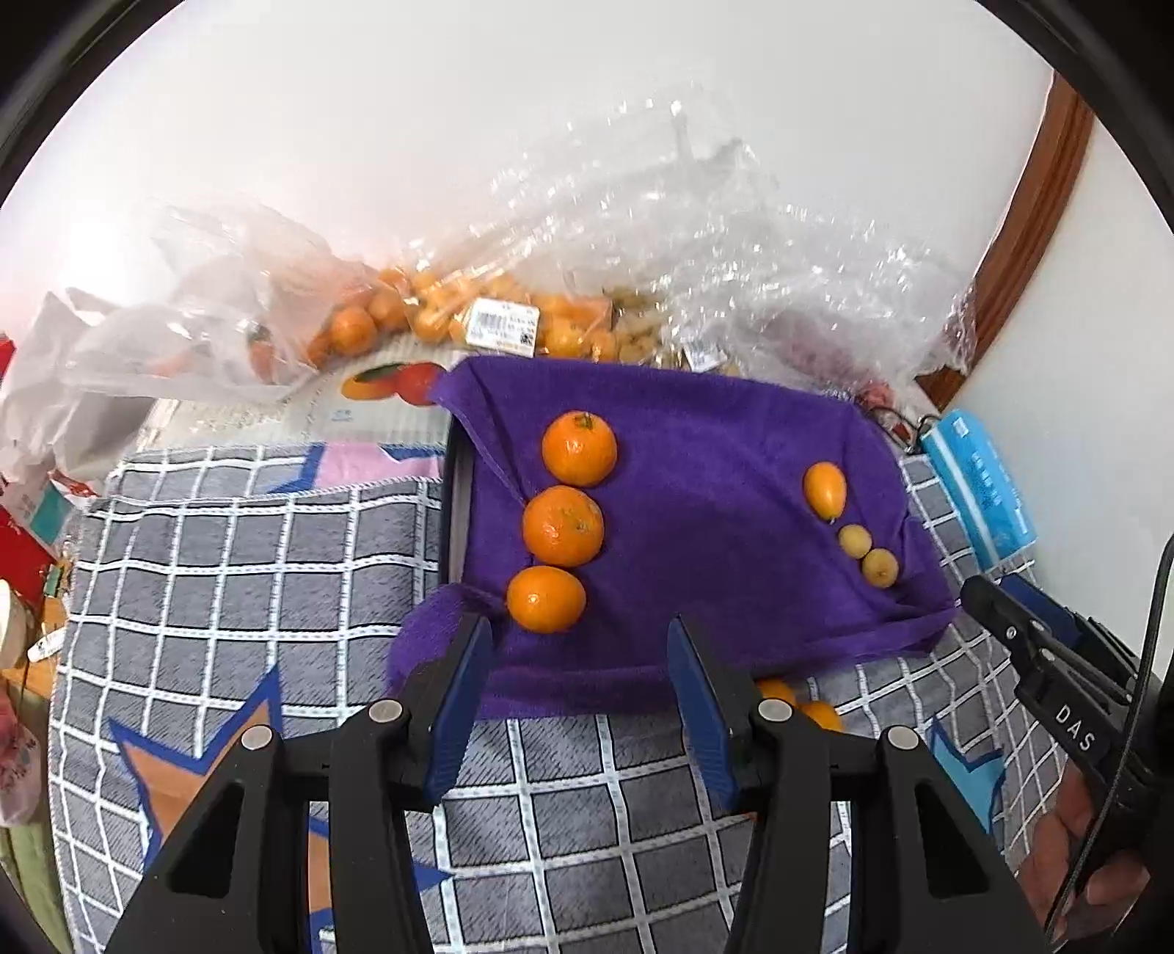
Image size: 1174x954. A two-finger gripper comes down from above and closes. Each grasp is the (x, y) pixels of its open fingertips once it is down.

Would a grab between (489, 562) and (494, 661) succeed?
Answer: No

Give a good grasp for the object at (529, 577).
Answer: [[546, 563], [553, 660]]

